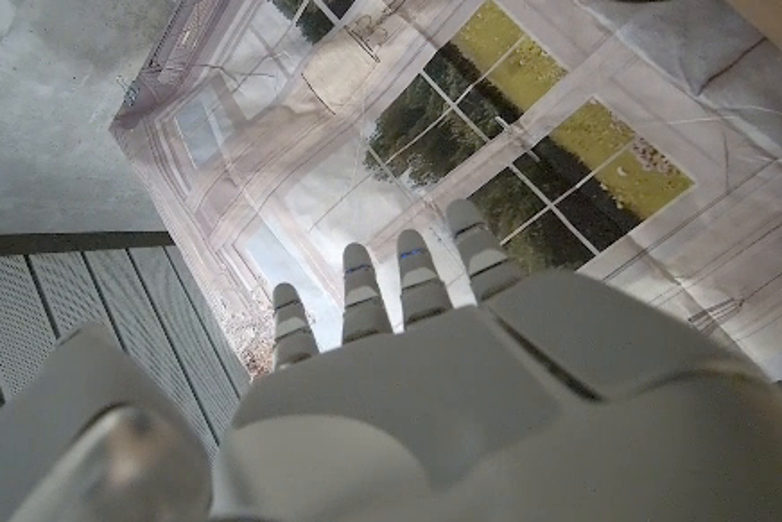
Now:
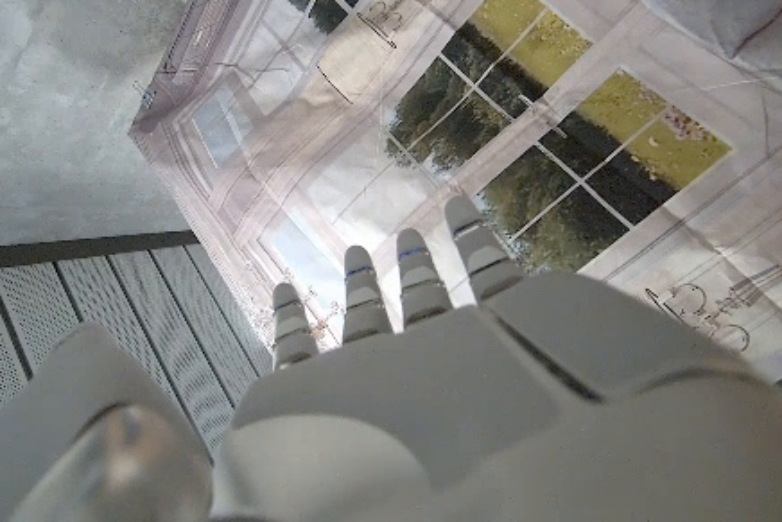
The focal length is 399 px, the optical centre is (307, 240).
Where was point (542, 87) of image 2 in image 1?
[518, 110]
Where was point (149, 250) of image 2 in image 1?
[126, 248]
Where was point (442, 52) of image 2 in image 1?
[423, 70]
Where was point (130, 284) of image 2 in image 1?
[104, 282]
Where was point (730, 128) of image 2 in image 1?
[693, 162]
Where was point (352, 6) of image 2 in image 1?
[339, 18]
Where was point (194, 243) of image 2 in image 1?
[170, 243]
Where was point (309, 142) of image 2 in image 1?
[289, 149]
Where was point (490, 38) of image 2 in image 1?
[470, 59]
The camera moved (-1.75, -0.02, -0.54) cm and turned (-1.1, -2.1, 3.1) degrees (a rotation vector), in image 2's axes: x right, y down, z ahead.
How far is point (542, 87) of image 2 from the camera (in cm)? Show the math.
Same point in image 1: (518, 110)
Lens distortion: small, but non-square pixels can throw off triangulation
Estimated depth: about 54.4 cm
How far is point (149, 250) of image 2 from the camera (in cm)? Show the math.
Same point in image 1: (126, 248)
Lens distortion: small
Corrected for the turn = (126, 248) rotated by (1.1, 2.1, -3.1) degrees = (144, 250)
Parallax in x = 144 - 149 = -5 px, too small to triangulate
Estimated depth: about 171.2 cm
